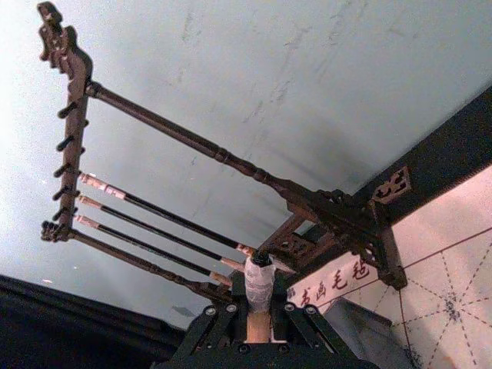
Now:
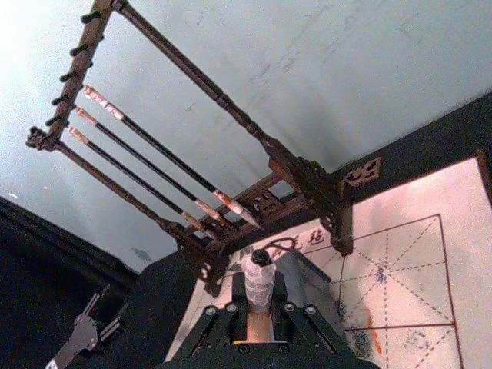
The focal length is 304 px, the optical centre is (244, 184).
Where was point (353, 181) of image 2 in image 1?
[383, 197]
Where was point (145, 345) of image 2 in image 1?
out of view
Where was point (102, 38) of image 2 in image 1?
[86, 123]
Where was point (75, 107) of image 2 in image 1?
[78, 194]
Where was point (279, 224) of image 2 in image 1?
[316, 262]
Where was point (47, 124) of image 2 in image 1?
[54, 218]
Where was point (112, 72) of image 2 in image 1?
[109, 147]
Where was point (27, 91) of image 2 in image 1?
[36, 184]
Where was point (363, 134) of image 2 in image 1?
[380, 145]
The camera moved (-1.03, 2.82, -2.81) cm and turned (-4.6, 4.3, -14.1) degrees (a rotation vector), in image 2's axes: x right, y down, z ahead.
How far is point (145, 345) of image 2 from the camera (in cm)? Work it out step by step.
Match in image 1: out of view, so can't triangulate
Depth by eye ≈ 59.5 cm
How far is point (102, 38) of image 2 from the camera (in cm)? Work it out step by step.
Match in image 1: (86, 123)
Lens distortion: small
Without the rotation = (86, 123) rotated by (4.6, -4.3, 14.1) degrees = (76, 52)
Disparity in x = 76 − 102 = -26 px
Pixels from centre = 76 − 244 = -168 px
Depth = (focal length × move right − pixels from centre × move ahead) / disparity = (304 × (-1.03) − (-168) × (-2.81)) / (-26) = (-313.12 − 472.08) / (-26) = -785.2 / (-26) = 30.2 cm
